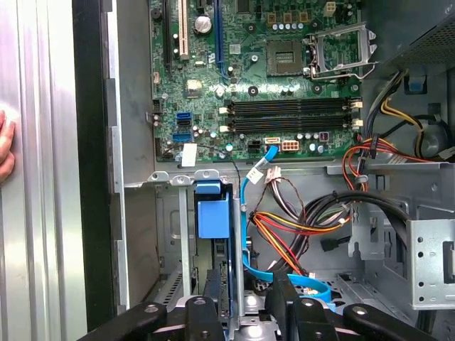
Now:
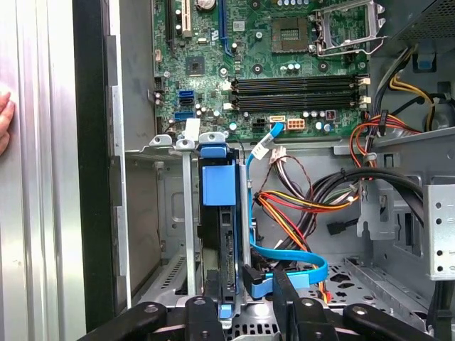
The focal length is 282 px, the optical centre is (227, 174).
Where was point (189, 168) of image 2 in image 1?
[185, 202]
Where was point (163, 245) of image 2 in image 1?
[162, 261]
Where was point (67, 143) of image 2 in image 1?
[68, 161]
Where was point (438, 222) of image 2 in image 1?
[420, 255]
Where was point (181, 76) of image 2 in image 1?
[179, 98]
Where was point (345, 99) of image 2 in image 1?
[338, 121]
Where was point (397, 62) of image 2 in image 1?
[388, 86]
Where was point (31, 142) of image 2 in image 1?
[33, 160]
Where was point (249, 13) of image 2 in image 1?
[245, 36]
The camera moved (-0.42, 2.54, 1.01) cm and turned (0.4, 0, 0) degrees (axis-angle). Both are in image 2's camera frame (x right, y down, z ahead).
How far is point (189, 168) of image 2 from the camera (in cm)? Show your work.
Same point in image 1: (185, 202)
Lens distortion: small
Without the rotation = (185, 202) rotated by (-0.4, 0, 0) degrees = (185, 204)
Disparity in y = 204 - 168 = 36 px
Pixels from centre = 204 - 174 = 30 px
Depth = (focal length * move down - pixels from centre * move ahead) / disparity = (282 * 2.54 - 30 * 1.01) / 36 = (716.28 - 30.3) / 36 = 685.98 / 36 = 19.1 cm
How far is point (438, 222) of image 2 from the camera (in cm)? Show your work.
Same point in image 1: (420, 255)
Lens distortion: small
Without the rotation = (420, 255) rotated by (-0.4, 0, 0) degrees = (420, 257)
Disparity in y = 257 - 222 = 35 px
Pixels from centre = 257 - 174 = 83 px
Depth = (focal length * move down - pixels from centre * move ahead) / disparity = (282 * 2.54 - 83 * 1.01) / 35 = (716.28 - 83.83) / 35 = 632.45 / 35 = 18.1 cm
